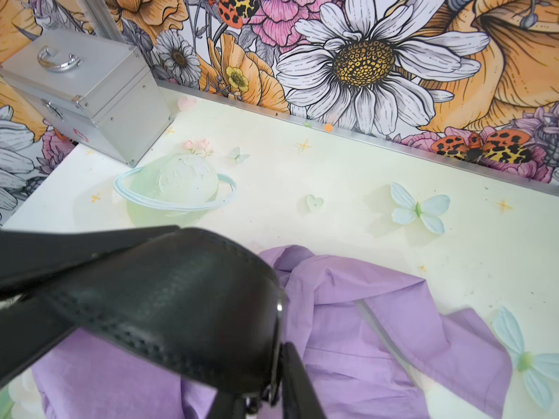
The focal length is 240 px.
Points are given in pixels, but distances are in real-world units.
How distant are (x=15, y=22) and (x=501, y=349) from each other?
3.206 ft

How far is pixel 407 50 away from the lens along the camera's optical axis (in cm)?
40.4

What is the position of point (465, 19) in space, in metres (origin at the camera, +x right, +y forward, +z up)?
(0.255, 0.352, 0.244)

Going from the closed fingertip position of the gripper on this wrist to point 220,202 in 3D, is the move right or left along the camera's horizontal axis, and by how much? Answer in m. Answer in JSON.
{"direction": "left", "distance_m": 0.116}

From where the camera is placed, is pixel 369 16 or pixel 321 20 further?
pixel 321 20

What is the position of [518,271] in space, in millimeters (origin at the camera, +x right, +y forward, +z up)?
(385, 404, -94)

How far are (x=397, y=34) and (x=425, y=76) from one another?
84mm

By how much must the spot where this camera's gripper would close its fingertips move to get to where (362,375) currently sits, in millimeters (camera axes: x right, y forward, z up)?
(119, 229, -158)

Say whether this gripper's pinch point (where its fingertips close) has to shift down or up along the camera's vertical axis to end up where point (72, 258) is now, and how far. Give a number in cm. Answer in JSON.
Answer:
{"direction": "up", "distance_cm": 4.1}

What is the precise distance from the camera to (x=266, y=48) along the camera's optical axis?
48.6 cm

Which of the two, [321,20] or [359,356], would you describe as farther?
[321,20]

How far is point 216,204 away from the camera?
0.471m

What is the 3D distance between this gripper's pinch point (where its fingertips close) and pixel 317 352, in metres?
0.290

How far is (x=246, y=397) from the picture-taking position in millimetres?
64

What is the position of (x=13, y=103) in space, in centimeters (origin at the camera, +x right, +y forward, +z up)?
(-56.0, 46.5, 21.0)

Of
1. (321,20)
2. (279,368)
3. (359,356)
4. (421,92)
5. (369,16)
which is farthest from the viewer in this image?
(421,92)

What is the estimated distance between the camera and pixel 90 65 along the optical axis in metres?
0.417

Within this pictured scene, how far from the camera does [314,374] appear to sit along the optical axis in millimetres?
337

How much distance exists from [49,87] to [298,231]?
50.5 centimetres

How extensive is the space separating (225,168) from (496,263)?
51.4 centimetres

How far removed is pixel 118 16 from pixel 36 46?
0.194m

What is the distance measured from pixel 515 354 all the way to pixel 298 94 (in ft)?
1.842

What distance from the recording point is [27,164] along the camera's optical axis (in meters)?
0.513

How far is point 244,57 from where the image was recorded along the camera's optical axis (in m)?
0.522

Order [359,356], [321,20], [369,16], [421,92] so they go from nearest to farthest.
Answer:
[359,356] < [369,16] < [321,20] < [421,92]

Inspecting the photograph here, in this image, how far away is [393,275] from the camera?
335mm
